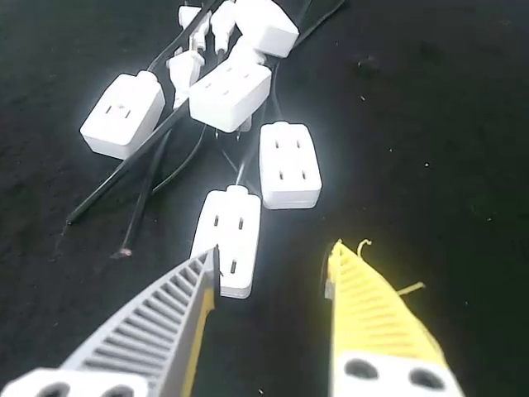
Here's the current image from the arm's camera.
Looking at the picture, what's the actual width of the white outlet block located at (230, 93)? About 3.4 cm across.
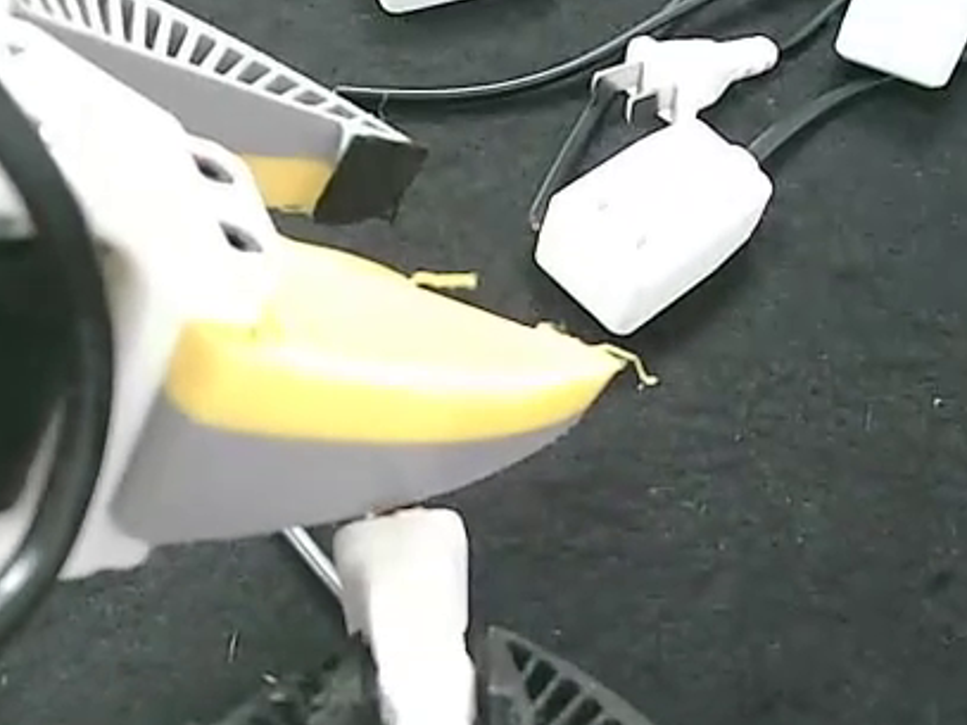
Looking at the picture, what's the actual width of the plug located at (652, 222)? About 3.2 cm across.
